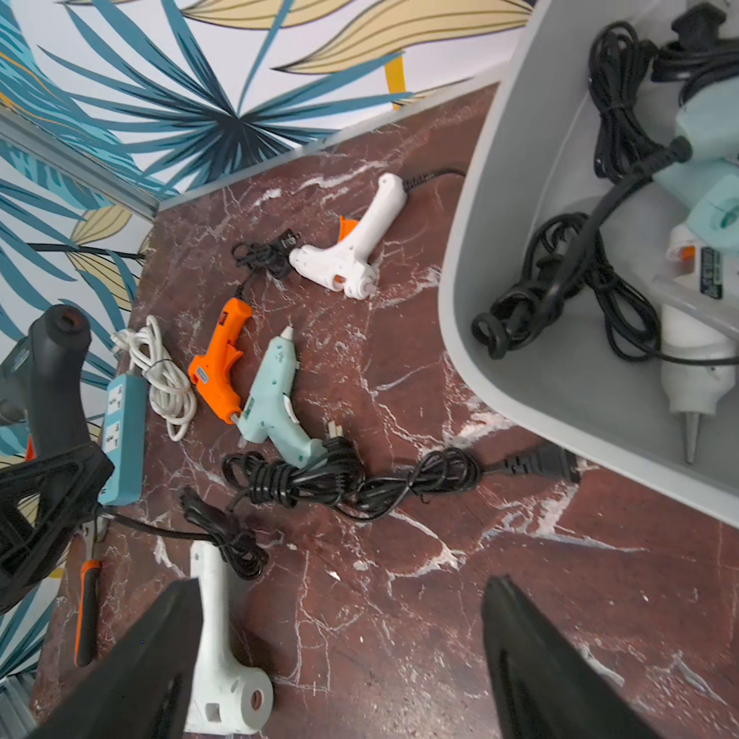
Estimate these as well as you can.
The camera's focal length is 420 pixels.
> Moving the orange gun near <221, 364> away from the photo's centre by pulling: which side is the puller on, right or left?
left
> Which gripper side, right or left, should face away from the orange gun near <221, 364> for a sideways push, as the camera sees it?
right
